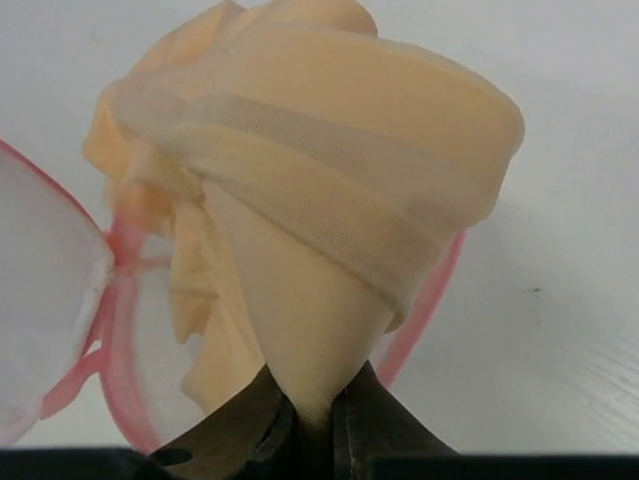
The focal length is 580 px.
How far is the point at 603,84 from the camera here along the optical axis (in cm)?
32.2

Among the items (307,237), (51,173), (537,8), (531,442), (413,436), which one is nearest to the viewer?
(413,436)

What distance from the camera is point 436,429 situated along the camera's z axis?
1.044 feet

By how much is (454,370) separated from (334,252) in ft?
0.785

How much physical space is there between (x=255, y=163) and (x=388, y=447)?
56 mm

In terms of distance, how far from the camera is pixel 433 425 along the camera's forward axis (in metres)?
0.319

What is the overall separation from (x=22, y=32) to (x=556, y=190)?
41.8cm

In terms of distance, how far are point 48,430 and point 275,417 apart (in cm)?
37.2

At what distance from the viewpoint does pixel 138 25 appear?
0.433 meters

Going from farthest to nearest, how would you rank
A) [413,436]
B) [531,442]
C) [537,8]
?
[537,8], [531,442], [413,436]

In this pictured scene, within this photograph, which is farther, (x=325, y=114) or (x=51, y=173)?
(x=51, y=173)

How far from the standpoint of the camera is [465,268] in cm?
32.9

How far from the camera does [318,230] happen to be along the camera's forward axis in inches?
4.14

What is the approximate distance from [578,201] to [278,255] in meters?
0.258

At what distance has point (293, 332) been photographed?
0.107 m

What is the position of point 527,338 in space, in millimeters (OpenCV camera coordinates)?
(114, 54, 311)

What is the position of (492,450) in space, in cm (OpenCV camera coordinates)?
(9.5, 11.5, 30.7)

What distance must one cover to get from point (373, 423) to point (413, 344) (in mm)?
251

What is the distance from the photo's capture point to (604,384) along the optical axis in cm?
29.5

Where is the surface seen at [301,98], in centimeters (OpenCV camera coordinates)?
(-0.3, -2.6, 11.0)

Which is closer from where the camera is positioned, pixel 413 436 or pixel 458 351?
pixel 413 436

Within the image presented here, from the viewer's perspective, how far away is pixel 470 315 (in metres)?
0.323

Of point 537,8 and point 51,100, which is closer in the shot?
point 537,8
